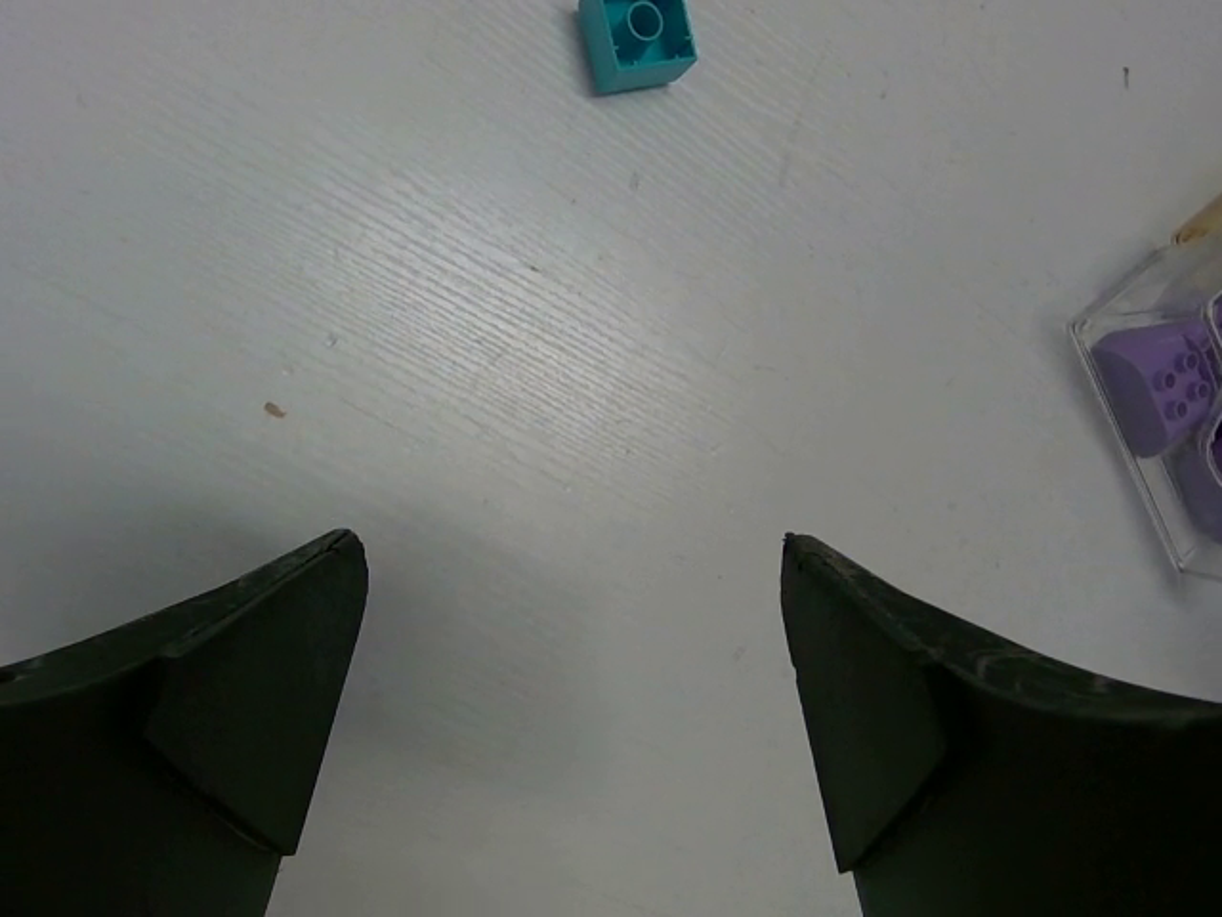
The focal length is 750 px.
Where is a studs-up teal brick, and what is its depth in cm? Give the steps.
Location: (638, 39)
Edges: (587, 48), (689, 32)
Size in the image = √((689 − 587)² + (48 − 32)²) = 103 px
Actual size ≈ 3.6 cm
Distance = focal length × actual size / size in the image = 750 × 3.6 / 103 = 26.2 cm
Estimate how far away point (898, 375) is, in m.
0.323
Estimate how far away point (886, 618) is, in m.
0.098
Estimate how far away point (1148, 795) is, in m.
0.052
